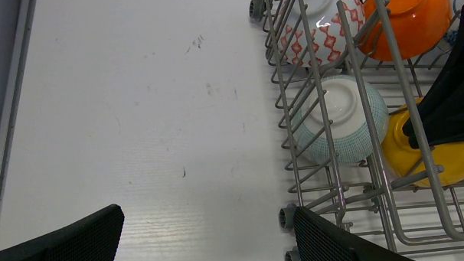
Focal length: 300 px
Could you estimate how far the rack at 374,205 is from the fingertips of the gripper (mm)? Leave out the unit. -> 323
whats the distance to the red-and-white patterned bowl at 324,17 from the gripper fingers
Use mm. Leave out the unit. -> 317
Measure the gap from the fingertips to the orange bowl at 421,13. Use mm. Leave out the unit. -> 395
How much reach is still needed along the approach axis to get level with the yellow bowl at 400,155 (mm)? Leave out the unit. -> 160
Which way is the yellow bowl at 400,155 from the fingertips, left or right, and how far (mm)? Leave out the unit. Count left as positive. -> -215
